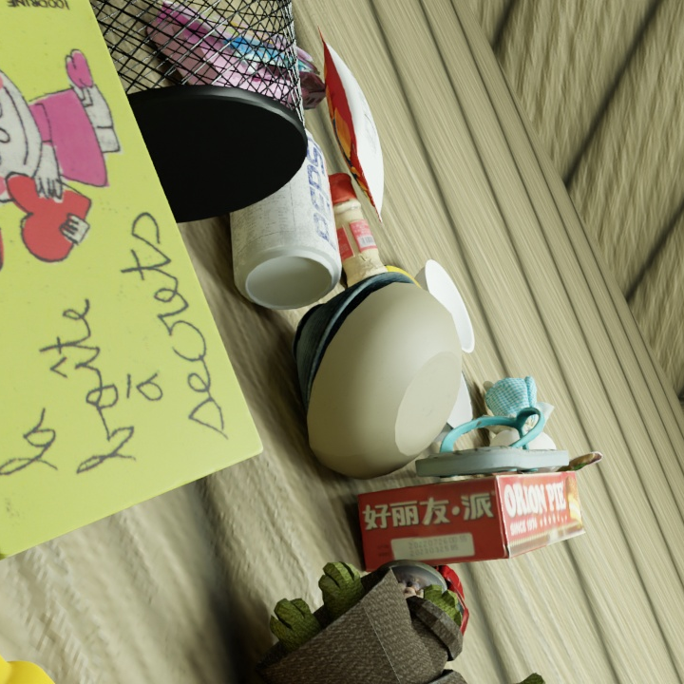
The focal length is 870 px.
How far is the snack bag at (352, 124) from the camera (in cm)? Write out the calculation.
Endpoints: (319, 30), (379, 211)
Physical size ≈ 18.1 cm
Apparent size = √((379 − 319)² + (211 − 30)²) = 191 px
Distance = focal length × physical size / apparent size = 870 × 18.1 / 191 = 82.4 cm
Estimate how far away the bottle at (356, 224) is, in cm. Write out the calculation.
Endpoints: (329, 176), (366, 278)
Physical size ≈ 10.3 cm
Apparent size = √((366 − 329)² + (278 − 176)²) = 109 px
Distance = focal length × physical size / apparent size = 870 × 10.3 / 109 = 82.2 cm
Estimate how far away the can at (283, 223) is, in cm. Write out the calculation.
Endpoints: (308, 133), (332, 291)
Physical size ≈ 12.1 cm
Apparent size = √((332 − 308)² + (291 − 133)²) = 160 px
Distance = focal length × physical size / apparent size = 870 × 12.1 / 160 = 65.8 cm
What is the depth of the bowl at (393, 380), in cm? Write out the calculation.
Endpoints: (384, 285), (383, 476)
Physical size ≈ 14.0 cm
Apparent size = √((384 − 383)² + (476 − 285)²) = 191 px
Distance = focal length × physical size / apparent size = 870 × 14.0 / 191 = 63.8 cm
